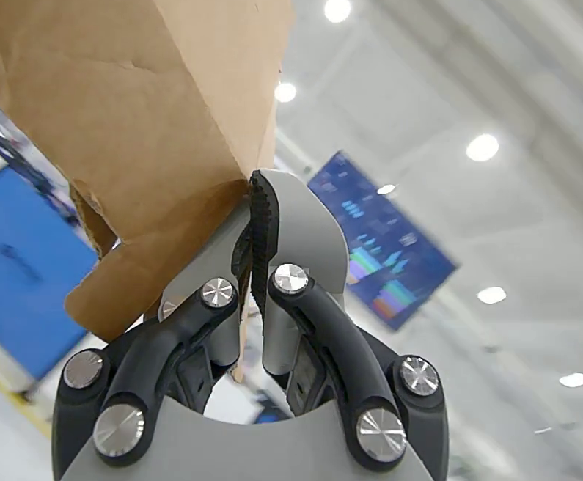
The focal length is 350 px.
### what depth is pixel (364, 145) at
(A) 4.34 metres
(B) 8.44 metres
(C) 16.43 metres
A

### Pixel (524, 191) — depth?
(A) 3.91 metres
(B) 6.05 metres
A

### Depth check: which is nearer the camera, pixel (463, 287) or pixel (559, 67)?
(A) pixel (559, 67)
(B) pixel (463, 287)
A

